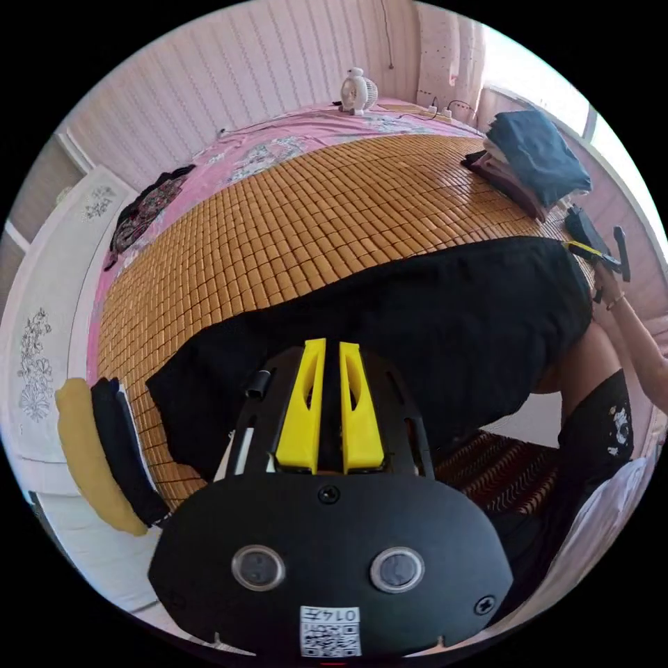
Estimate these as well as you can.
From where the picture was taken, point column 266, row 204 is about 371 millimetres away.
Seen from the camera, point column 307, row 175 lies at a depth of 391 millimetres.
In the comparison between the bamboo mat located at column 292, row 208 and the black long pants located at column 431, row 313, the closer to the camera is the black long pants.
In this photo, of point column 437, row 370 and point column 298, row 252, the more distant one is point column 298, row 252.
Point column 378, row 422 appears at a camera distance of 73 millimetres.
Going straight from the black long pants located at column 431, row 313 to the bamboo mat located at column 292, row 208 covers 347 millimetres.
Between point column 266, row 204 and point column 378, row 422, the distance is 492 millimetres.
